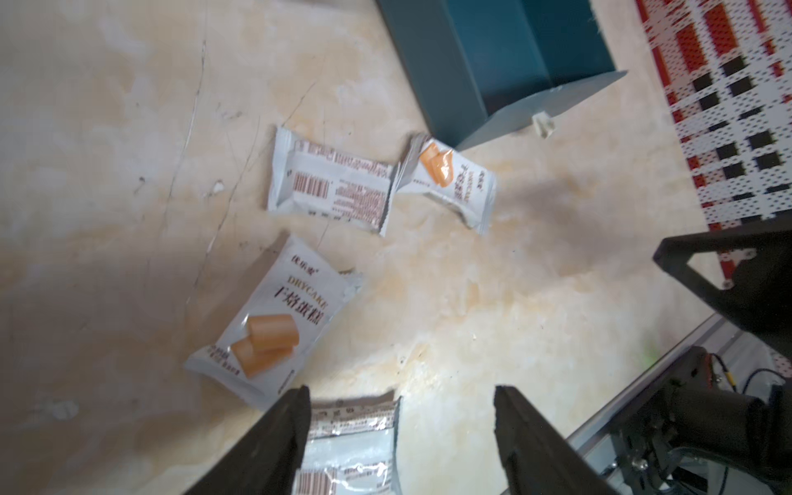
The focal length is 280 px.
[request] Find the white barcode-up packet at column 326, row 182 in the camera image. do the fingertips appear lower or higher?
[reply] lower
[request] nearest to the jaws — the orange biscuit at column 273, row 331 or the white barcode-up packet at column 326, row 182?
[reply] orange biscuit
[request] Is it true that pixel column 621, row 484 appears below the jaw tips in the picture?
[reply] yes
